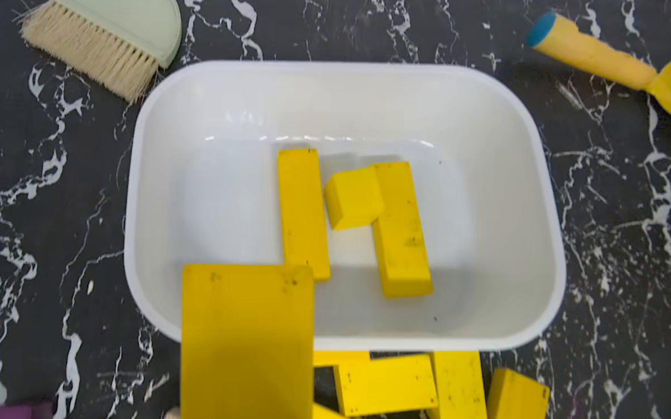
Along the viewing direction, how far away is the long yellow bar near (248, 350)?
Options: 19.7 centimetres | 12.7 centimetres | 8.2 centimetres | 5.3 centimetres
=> 8.2 centimetres
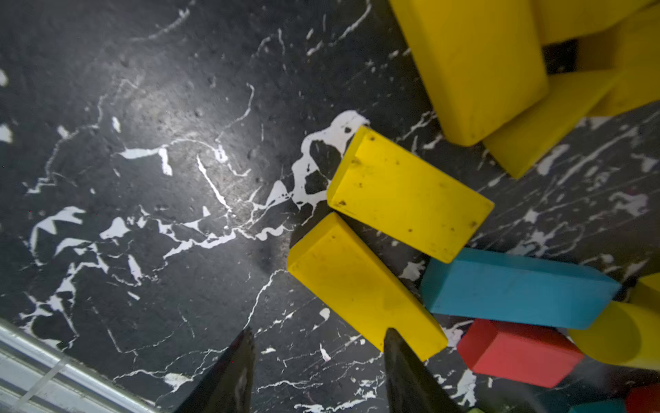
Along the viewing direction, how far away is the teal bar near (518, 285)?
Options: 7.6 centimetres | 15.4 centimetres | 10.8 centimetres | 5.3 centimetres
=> 10.8 centimetres
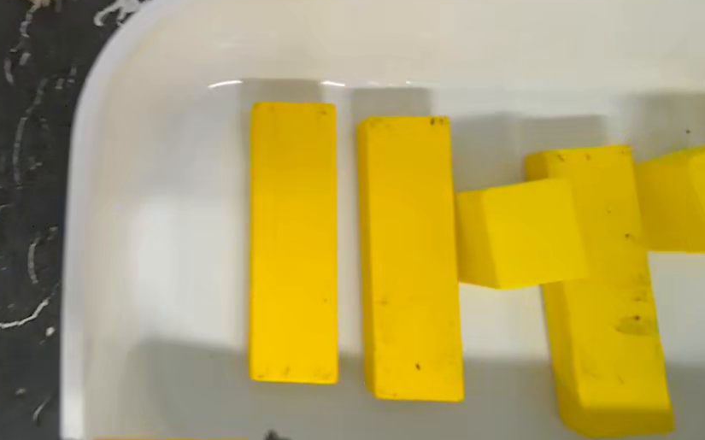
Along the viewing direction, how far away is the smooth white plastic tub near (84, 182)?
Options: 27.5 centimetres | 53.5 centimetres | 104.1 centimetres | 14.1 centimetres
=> 14.1 centimetres
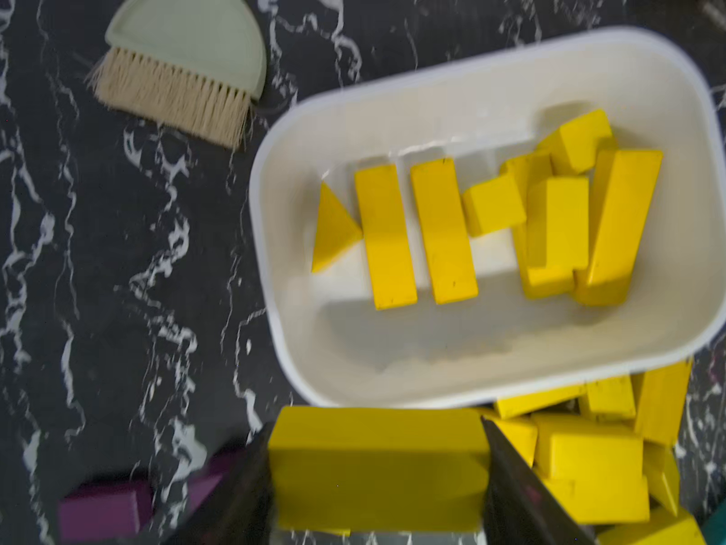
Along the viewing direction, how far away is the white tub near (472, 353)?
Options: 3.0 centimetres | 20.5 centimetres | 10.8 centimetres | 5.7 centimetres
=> 20.5 centimetres
